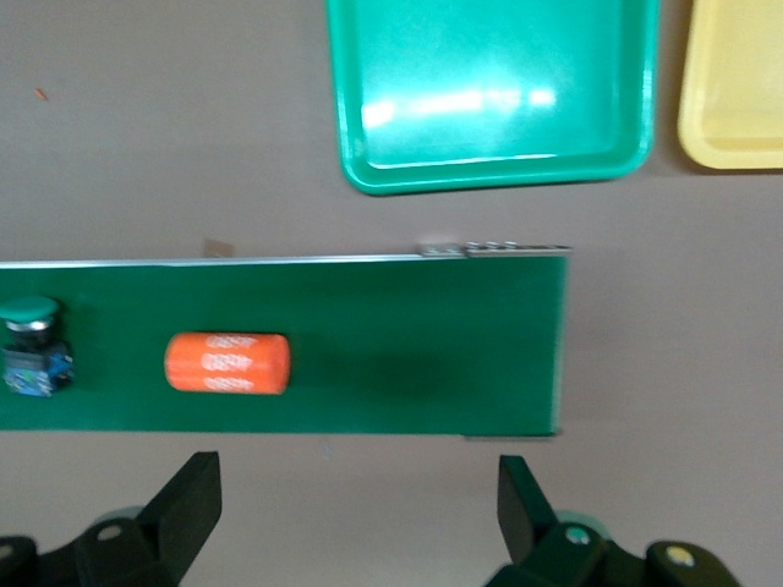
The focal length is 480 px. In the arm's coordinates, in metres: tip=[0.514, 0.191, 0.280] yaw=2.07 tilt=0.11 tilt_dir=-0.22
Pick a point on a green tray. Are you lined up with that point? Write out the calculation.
Green tray: at (411, 343)
Going straight down, the gripper lands at: (398, 316)
Offset right in the picture ≈ 0.010 m
Offset up in the picture ≈ -0.021 m
Picture right, in the arm's axes = (cos(yaw), sin(yaw)) = (cos(2.07), sin(2.07)) = (-0.479, 0.878)
Picture up, in the arm's axes = (-sin(yaw), cos(yaw)) = (-0.878, -0.479)
Move = offset right * picture right + offset up * picture up = 0.010 * (-0.479, 0.878) + (-0.021) * (-0.878, -0.479) = (0.014, 0.019) m
New position = tip + move = (0.514, 0.191) + (0.014, 0.019) = (0.528, 0.210) m
Distance to move = sqrt(0.014^2 + 0.019^2) = 0.024 m
Lined up (within 0.02 m)? 0.024 >= 0.02, so no
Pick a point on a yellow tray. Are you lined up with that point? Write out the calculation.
Yellow tray: at (732, 86)
Going straight down, the gripper lands at: (398, 316)
Offset right in the picture ≈ 0.268 m
Offset up in the picture ≈ 0.178 m
Picture right, in the arm's axes = (cos(yaw), sin(yaw)) = (cos(2.07), sin(2.07)) = (-0.479, 0.878)
Picture up, in the arm's axes = (-sin(yaw), cos(yaw)) = (-0.878, -0.479)
Move = offset right * picture right + offset up * picture up = 0.268 * (-0.479, 0.878) + 0.178 * (-0.878, -0.479) = (-0.285, 0.150) m
New position = tip + move = (0.514, 0.191) + (-0.285, 0.150) = (0.229, 0.341) m
Distance to move = sqrt((-0.285)^2 + 0.150^2) = 0.322 m
Lined up (within 0.02 m)? 0.322 >= 0.02, so no
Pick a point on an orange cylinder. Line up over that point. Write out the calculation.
Orange cylinder: at (204, 361)
Going straight down, the gripper lands at: (398, 316)
Offset right in the picture ≈ -0.143 m
Offset up in the picture ≈ -0.026 m
Picture right, in the arm's axes = (cos(yaw), sin(yaw)) = (cos(2.07), sin(2.07)) = (-0.479, 0.878)
Picture up, in the arm's axes = (-sin(yaw), cos(yaw)) = (-0.878, -0.479)
Move = offset right * picture right + offset up * picture up = -0.143 * (-0.479, 0.878) + (-0.026) * (-0.878, -0.479) = (0.091, -0.113) m
New position = tip + move = (0.514, 0.191) + (0.091, -0.113) = (0.605, 0.078) m
Distance to move = sqrt(0.091^2 + (-0.113)^2) = 0.145 m
Lined up before the move (within 0.02 m)? 0.145 >= 0.02, so no
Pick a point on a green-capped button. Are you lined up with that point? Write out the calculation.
Green-capped button: at (22, 311)
Going straight down, the gripper lands at: (398, 316)
Offset right in the picture ≈ -0.294 m
Offset up in the picture ≈ 0.009 m
Picture right, in the arm's axes = (cos(yaw), sin(yaw)) = (cos(2.07), sin(2.07)) = (-0.479, 0.878)
Picture up, in the arm's axes = (-sin(yaw), cos(yaw)) = (-0.878, -0.479)
Move = offset right * picture right + offset up * picture up = -0.294 * (-0.479, 0.878) + 0.009 * (-0.878, -0.479) = (0.133, -0.262) m
New position = tip + move = (0.514, 0.191) + (0.133, -0.262) = (0.647, -0.071) m
Distance to move = sqrt(0.133^2 + (-0.262)^2) = 0.294 m
Lined up (within 0.02 m)? 0.294 >= 0.02, so no
